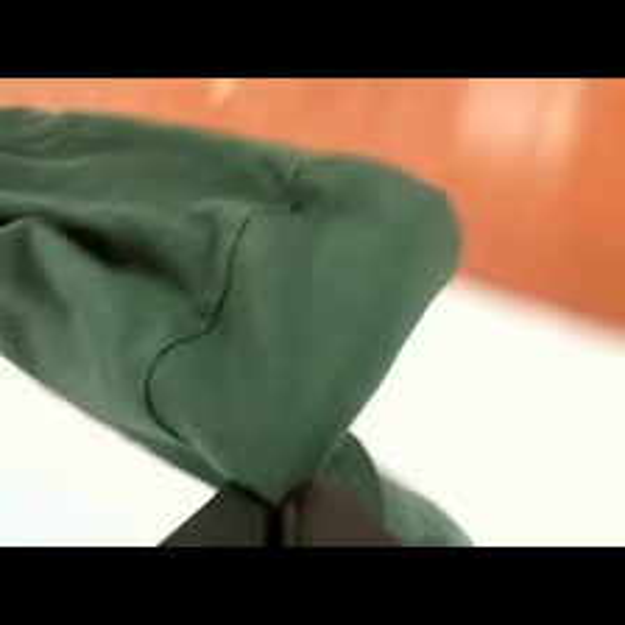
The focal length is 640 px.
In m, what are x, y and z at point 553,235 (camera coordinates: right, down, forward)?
(0.245, -0.097, 0.557)

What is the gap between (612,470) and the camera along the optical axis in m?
0.549

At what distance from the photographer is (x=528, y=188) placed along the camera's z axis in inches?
21.75

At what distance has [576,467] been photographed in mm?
559

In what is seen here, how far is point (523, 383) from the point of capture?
59.1cm

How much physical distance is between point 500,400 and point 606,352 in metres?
0.099

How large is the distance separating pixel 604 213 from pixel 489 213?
0.090 m

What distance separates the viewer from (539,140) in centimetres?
53.9

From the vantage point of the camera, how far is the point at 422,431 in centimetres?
61.9

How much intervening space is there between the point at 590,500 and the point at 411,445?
0.519ft

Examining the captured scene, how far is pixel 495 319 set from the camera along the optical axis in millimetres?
609

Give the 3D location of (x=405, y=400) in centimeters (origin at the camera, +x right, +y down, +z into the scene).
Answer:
(13.1, 5.2, 62.4)

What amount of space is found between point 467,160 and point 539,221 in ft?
0.272

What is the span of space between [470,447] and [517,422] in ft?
0.158

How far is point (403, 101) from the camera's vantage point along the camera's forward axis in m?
0.594

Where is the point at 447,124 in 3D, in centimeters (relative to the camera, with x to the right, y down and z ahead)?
(15.8, -20.0, 57.2)

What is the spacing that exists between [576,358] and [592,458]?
0.090 metres

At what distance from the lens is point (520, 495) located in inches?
22.46
